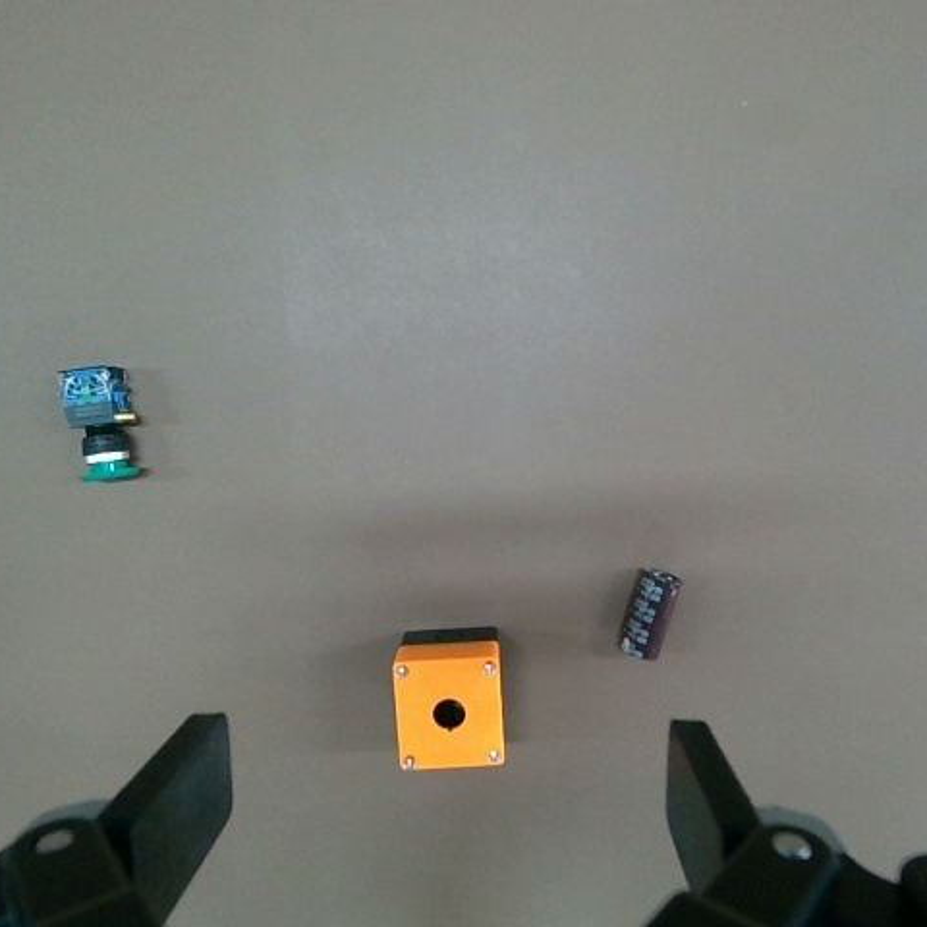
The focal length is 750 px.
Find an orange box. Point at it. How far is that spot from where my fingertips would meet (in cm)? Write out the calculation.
Where the fingertips would meet: pixel (455, 738), depth ~ 16.4 cm
Orange box: pixel (447, 671), depth ~ 50.4 cm
Forward = object depth - fingertip depth = 50.4 - 16.4 = 34.0 cm
Right of the fingertips ~ -2.8 cm
Down from the fingertips ~ 7.8 cm
Straight-line distance = sqrt(forward**2 + right**2 + down**2) = sqrt(34.0**2 + (-2.8)**2 + 7.8**2) = 35.0 cm
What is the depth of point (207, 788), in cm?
14.0
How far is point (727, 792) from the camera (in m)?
0.12
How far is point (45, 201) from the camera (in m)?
0.52
